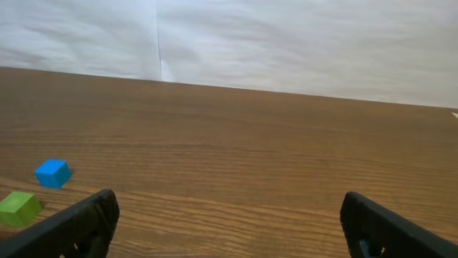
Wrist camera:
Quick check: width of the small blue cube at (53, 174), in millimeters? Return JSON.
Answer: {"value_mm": 43}
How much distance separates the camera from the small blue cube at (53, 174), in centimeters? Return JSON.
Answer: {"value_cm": 29.9}
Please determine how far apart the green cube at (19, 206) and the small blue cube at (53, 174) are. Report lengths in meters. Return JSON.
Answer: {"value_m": 0.052}
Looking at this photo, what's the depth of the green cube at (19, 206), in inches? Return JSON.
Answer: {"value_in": 10.0}
